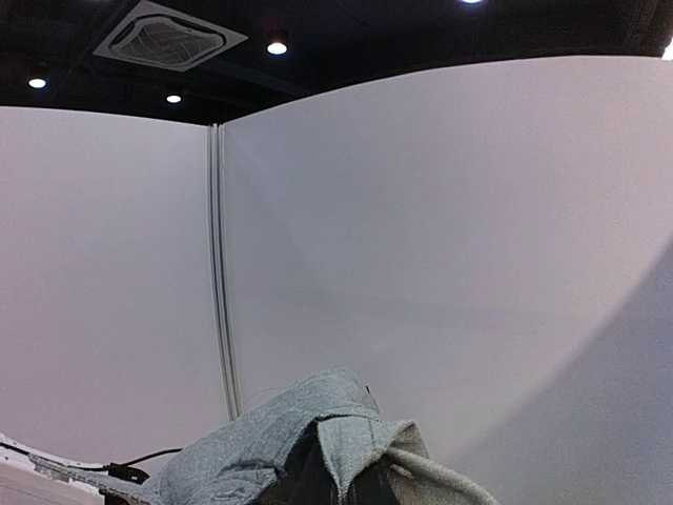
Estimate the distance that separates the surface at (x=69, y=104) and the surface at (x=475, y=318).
Straight line: 452.9 centimetres.

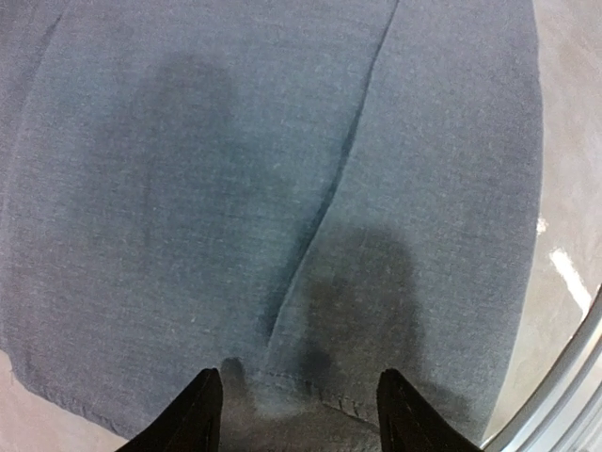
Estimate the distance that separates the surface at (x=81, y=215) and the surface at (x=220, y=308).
Straight line: 7.3 centimetres.

